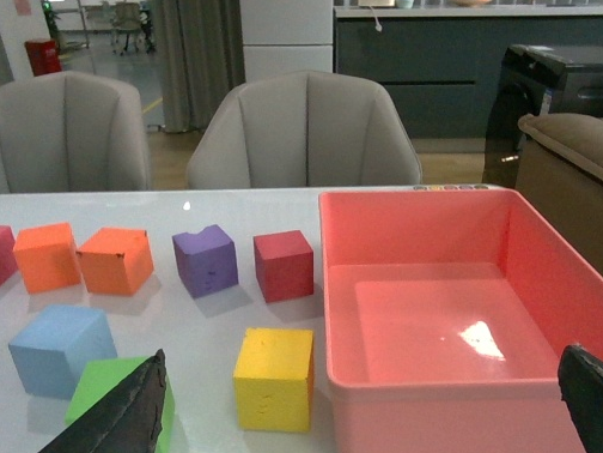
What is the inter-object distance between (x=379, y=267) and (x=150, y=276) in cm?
30.2

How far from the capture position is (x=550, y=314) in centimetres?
48.1

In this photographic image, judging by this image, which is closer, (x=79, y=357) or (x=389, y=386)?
(x=389, y=386)

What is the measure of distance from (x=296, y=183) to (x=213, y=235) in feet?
1.681

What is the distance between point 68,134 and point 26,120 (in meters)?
0.093

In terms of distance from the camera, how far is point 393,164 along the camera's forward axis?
3.200 ft

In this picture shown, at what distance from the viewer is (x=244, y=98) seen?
3.415 feet

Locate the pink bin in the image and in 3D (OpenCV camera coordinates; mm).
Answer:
[448, 422], at (102, 136, 321)

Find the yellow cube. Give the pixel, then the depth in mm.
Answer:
[274,379], 367 mm

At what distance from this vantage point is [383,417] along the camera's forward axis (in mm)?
318

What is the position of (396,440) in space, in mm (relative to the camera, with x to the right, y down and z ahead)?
(68, 153, 331)

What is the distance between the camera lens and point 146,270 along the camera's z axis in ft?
2.008

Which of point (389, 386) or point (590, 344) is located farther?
point (590, 344)

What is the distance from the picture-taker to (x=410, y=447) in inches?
13.18

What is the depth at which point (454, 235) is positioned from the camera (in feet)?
1.991

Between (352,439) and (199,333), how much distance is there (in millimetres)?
243

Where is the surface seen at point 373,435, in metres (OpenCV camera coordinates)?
(0.051, 0.148, 0.328)

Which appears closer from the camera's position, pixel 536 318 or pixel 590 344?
pixel 590 344

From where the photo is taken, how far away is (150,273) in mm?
624
